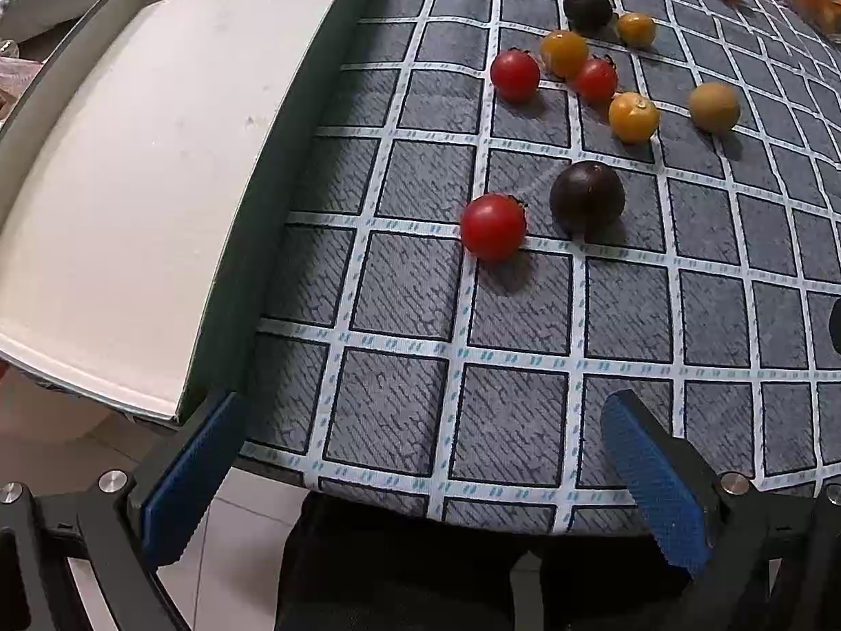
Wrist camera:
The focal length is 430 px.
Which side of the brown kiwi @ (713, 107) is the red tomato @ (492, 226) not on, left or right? right
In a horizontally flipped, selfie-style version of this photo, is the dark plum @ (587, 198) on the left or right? left
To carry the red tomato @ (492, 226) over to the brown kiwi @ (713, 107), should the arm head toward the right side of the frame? yes
